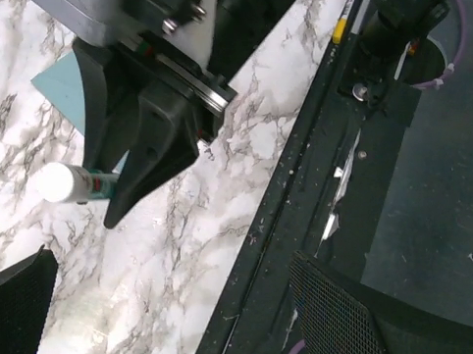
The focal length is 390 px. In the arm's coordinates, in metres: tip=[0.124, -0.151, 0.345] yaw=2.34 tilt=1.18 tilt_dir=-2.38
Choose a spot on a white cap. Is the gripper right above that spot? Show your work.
White cap: at (56, 181)
Going straight down, the gripper lands at: (179, 308)
Gap right in the image ≈ -0.057 m
Gap up in the image ≈ 0.042 m
Image right, in the arm's axes = (cos(yaw), sin(yaw)) = (cos(2.34), sin(2.34)) = (-0.696, 0.718)
Image up, in the arm's axes = (-sin(yaw), cos(yaw)) = (-0.718, -0.696)
Move = gap right * image right + gap up * image up = -0.057 * (-0.696, 0.718) + 0.042 * (-0.718, -0.696) = (0.010, -0.070) m
Target = tip + move = (0.124, -0.151) + (0.010, -0.070) = (0.134, -0.221) m
Length of the move = sqrt(0.010^2 + (-0.070)^2) = 0.071 m
Lined up (within 0.02 m)? 0.071 >= 0.02, so no
